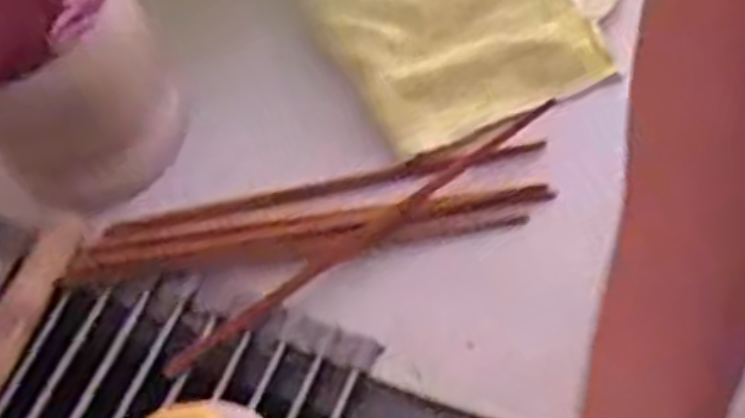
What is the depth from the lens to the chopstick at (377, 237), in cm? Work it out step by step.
Opposite edges: (168, 374), (548, 110)
Real span across the view ≈ 23.6 cm
Apparent span = sqrt((548 - 168)^2 + (374 - 110)^2) = 463 px
Focal length ≈ 1040 px
Distance from the camera = focal length * real span / apparent span = 1040 * 23.6 / 463 = 53.0 cm
